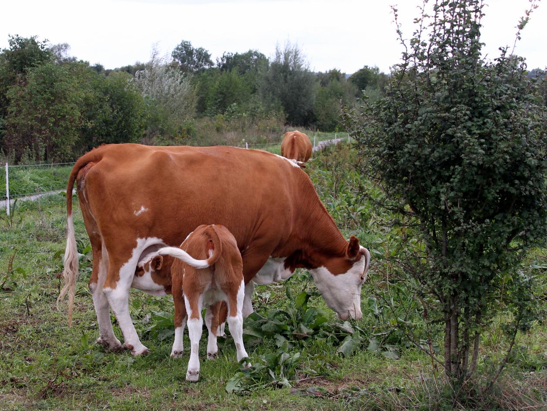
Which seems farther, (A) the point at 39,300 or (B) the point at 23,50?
(B) the point at 23,50

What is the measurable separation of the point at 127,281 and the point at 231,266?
115 centimetres

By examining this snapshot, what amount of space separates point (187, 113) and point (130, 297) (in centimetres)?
2481

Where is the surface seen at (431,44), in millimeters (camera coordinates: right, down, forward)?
(1034, -1049, 3444)

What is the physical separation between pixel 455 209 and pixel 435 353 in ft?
6.16

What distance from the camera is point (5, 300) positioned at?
6.35m

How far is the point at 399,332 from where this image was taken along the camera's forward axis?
4888mm

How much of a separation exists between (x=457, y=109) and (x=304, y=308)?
2.93 m

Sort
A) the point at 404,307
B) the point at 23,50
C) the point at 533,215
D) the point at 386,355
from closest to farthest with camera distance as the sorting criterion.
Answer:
the point at 533,215 → the point at 386,355 → the point at 404,307 → the point at 23,50

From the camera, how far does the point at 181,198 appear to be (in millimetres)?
5047

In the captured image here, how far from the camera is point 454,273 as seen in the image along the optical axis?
11.4 feet

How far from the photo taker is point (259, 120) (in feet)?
113

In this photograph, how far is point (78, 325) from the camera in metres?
5.76

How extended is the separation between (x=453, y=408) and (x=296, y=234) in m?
2.67

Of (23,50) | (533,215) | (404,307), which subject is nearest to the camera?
(533,215)

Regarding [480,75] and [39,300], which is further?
[39,300]

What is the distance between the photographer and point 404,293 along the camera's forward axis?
19.9 feet

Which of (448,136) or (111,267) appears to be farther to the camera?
(111,267)

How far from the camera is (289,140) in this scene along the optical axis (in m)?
17.0

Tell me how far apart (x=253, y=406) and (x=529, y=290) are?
2066 millimetres

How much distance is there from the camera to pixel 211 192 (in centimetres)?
518

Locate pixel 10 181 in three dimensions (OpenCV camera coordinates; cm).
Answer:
(-690, -63, 1396)

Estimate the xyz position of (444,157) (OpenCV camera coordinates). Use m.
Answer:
(1.06, -0.30, 3.29)
